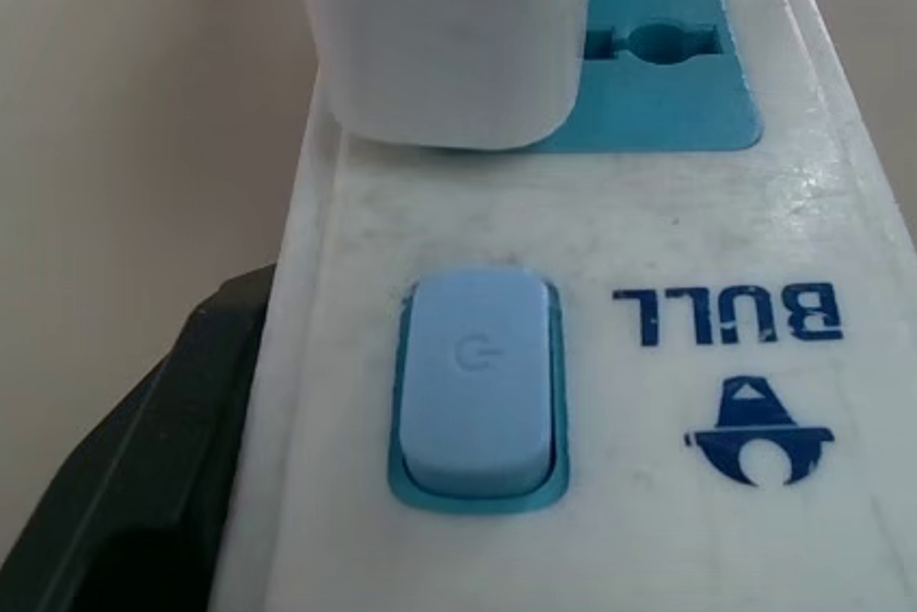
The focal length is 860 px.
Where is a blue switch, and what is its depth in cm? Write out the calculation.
Position in the image: (476, 431)
Edges: (477, 269), (477, 500)
Span in the image = 500 − 269 = 231 px
Physical span ≈ 1.8 cm
Distance from the camera = focal length × physical span / span in the image = 860 × 1.8 / 231 = 6.7 cm
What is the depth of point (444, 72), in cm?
7.4
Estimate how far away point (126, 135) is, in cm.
13.6
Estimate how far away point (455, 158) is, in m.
0.082
